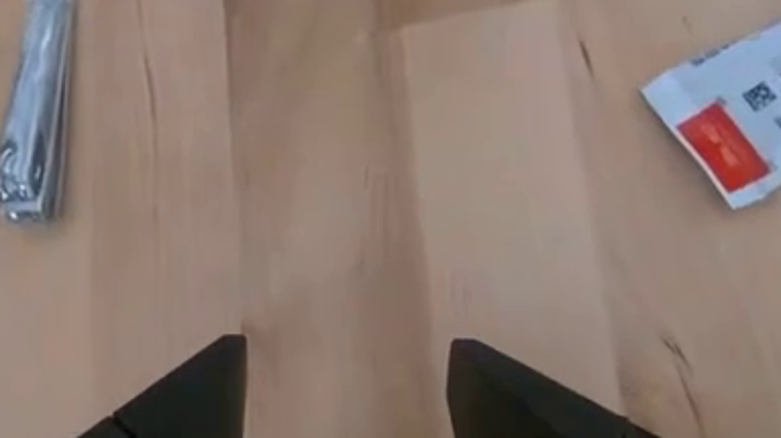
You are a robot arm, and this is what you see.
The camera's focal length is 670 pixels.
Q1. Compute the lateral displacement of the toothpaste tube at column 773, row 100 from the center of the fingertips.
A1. Just about 3.7 in right.

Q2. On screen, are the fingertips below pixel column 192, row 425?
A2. Nope.

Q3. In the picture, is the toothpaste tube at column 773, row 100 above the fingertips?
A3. Yep.

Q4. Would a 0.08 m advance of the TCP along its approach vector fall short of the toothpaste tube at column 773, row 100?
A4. Nope.

